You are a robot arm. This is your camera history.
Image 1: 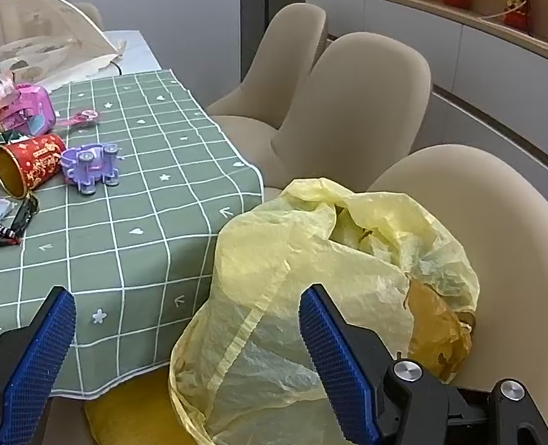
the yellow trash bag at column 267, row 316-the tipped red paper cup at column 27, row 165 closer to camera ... the yellow trash bag
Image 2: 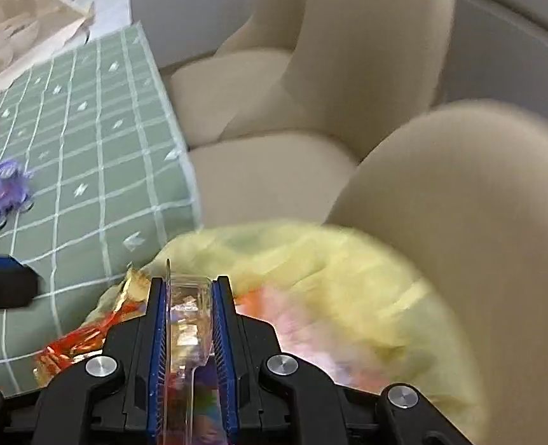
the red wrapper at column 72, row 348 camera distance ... 158 mm
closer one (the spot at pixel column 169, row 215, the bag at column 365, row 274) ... the bag at column 365, row 274
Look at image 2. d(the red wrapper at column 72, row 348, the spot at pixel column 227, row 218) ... 630 mm
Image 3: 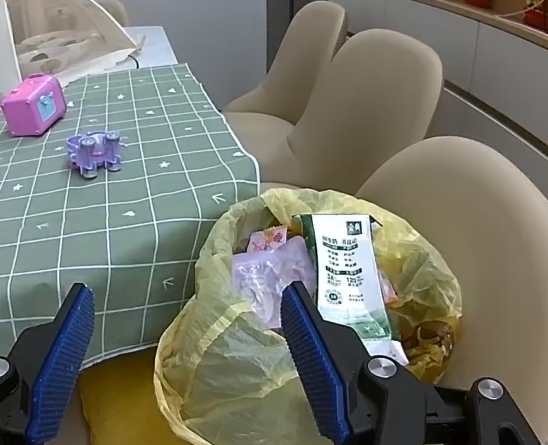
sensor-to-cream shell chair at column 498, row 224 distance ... 292 mm
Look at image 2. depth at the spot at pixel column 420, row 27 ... 462 mm
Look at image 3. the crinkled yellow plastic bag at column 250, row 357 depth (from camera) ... 226 mm
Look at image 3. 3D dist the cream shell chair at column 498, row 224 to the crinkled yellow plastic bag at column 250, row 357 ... 227 mm
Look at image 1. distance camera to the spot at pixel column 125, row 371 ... 358 mm
